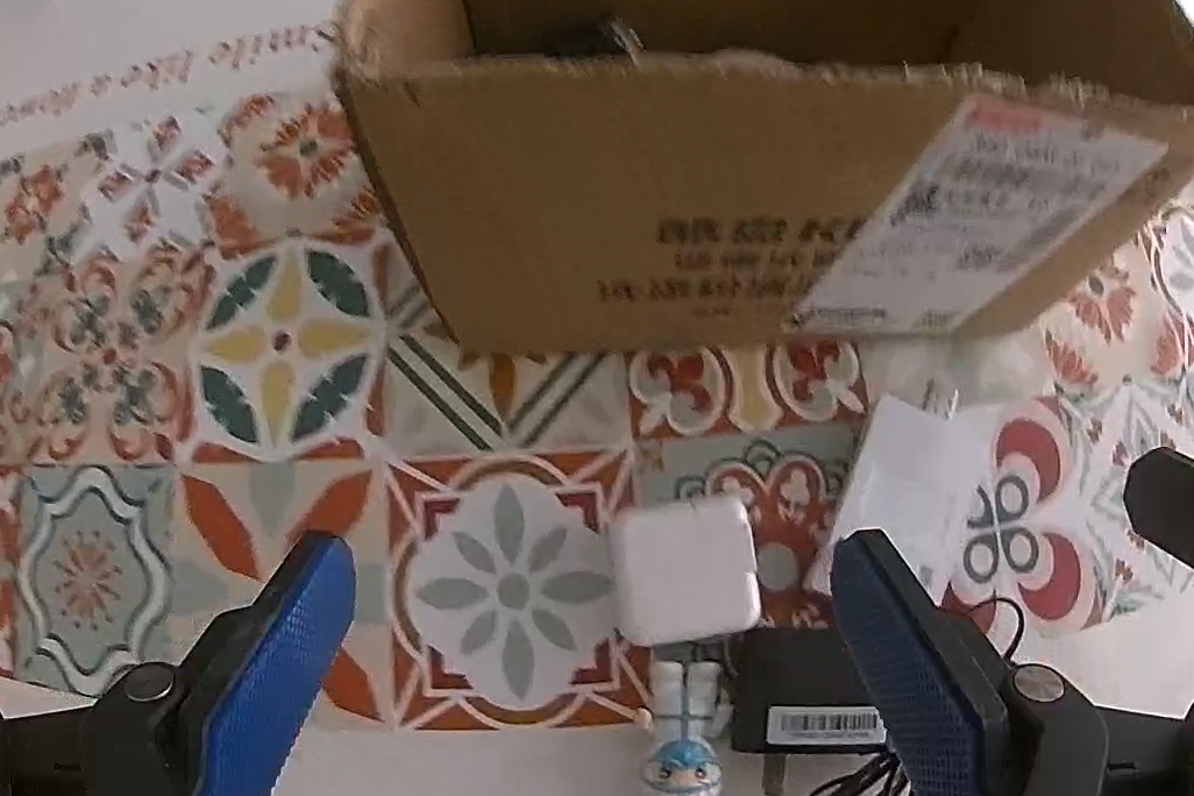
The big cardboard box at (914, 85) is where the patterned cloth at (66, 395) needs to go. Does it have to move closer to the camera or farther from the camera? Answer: closer
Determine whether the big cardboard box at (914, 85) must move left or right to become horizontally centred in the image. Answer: left
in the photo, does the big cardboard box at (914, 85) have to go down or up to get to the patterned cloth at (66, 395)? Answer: down
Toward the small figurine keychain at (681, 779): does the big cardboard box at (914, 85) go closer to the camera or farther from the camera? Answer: farther
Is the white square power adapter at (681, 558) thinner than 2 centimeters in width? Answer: no
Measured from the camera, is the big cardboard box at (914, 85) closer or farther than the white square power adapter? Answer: closer
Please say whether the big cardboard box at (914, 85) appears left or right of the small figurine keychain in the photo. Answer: right
